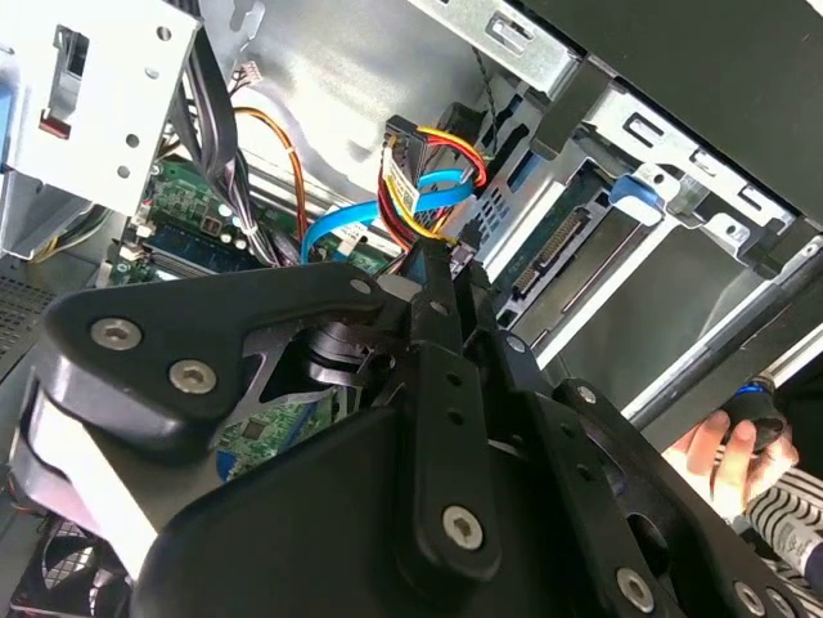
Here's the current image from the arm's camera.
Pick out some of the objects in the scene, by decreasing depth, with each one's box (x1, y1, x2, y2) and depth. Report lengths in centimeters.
green circuit board: [217, 393, 337, 480], 41.7 cm
black computer fan: [12, 520, 131, 618], 30.9 cm
green circuit board: [109, 161, 388, 285], 30.4 cm
blue flat cable: [301, 169, 473, 264], 21.6 cm
black cable bundle: [168, 0, 292, 267], 18.8 cm

